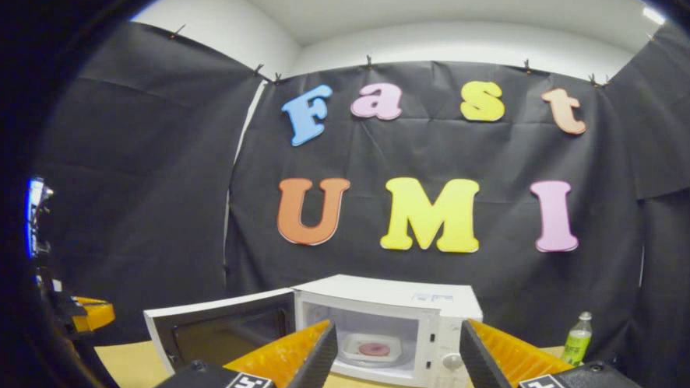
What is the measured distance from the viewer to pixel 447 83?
0.99m

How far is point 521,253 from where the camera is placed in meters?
0.66

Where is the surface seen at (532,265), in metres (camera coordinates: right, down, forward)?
(0.615, 0.256, 0.624)

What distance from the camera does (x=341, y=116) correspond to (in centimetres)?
107.1

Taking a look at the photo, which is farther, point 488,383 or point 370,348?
point 370,348

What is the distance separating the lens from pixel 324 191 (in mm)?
994

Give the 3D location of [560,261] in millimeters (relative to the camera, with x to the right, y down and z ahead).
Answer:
(717, 238, 578)

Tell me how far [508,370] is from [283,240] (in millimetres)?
972

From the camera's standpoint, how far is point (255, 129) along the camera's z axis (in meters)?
1.11

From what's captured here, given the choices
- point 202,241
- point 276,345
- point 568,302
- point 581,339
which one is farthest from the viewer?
point 202,241

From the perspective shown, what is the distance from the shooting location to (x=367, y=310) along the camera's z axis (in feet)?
1.55

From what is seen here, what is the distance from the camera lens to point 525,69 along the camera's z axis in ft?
2.73

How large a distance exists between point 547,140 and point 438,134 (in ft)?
1.47

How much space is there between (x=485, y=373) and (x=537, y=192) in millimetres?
871

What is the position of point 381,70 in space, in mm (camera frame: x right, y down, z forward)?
(146, -718, 1114)

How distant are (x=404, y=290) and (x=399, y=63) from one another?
1.18 meters

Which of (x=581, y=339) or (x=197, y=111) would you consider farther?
(x=197, y=111)

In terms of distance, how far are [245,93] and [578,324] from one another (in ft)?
5.46

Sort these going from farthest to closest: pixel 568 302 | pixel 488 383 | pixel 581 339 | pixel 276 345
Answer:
pixel 568 302
pixel 581 339
pixel 276 345
pixel 488 383

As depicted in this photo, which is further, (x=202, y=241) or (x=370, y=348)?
(x=202, y=241)

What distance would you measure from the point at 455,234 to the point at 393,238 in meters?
0.22

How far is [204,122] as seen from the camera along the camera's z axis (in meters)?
1.09

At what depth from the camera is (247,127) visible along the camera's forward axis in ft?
3.70
